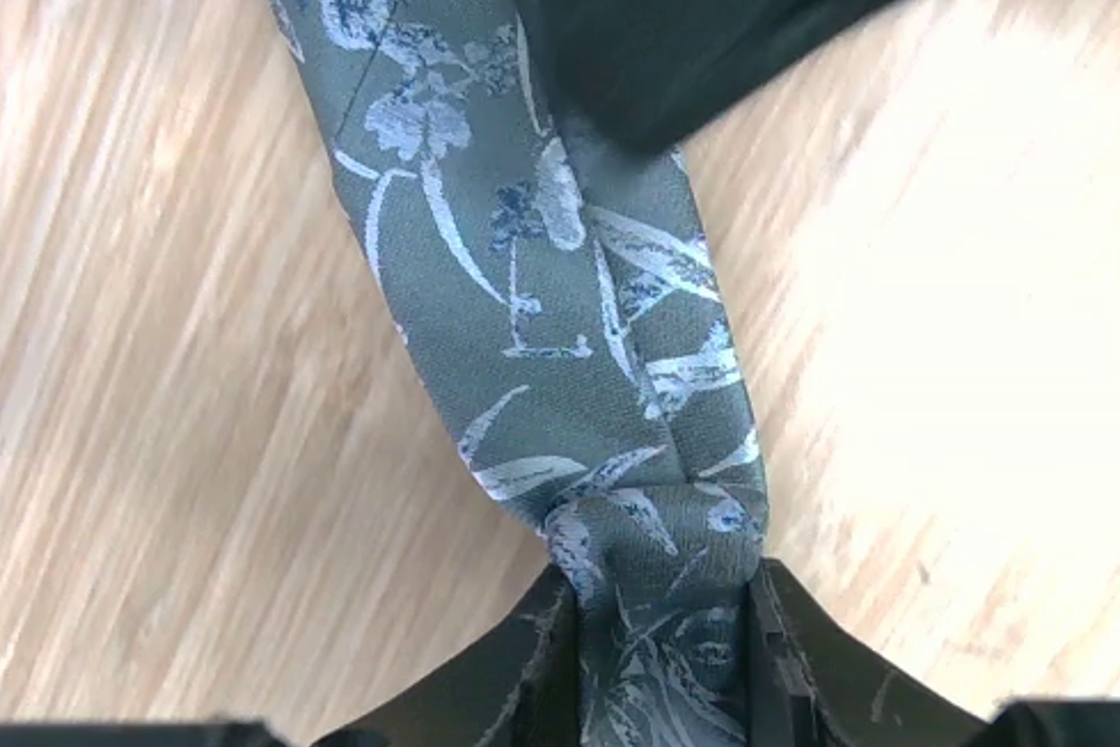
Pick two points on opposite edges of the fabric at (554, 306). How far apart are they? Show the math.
Physical size ≈ 4.6 cm
Edges: (415, 365), (704, 244)
Size in pixels = √((704 - 415)² + (365 - 244)²) = 313 px
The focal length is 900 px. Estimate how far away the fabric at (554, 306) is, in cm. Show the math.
Depth = focal length × physical size / size in pixels = 900 × 4.6 / 313 = 13.2 cm
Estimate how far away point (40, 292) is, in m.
0.14
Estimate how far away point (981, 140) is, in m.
0.14
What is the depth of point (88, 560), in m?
0.15
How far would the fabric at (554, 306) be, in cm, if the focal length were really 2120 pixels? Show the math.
Depth = focal length × physical size / size in pixels = 2120 × 4.6 / 313 = 31.2 cm
